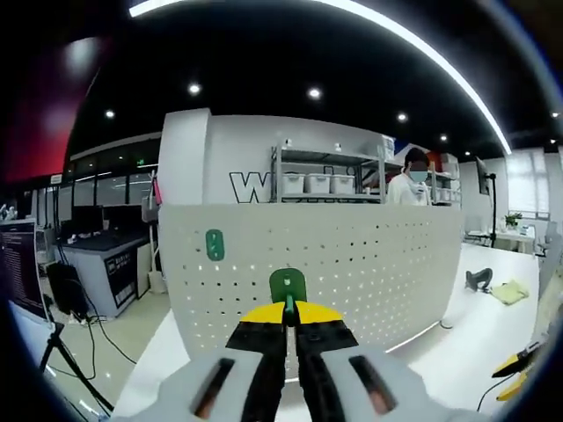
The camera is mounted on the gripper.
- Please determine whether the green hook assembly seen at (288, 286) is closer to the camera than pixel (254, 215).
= yes
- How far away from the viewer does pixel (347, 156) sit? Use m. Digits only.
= 2.416
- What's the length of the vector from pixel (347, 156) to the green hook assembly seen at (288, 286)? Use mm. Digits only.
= 2595
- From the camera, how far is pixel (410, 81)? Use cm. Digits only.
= 171.6
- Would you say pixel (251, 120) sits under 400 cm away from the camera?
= yes
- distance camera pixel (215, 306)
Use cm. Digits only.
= 24.7
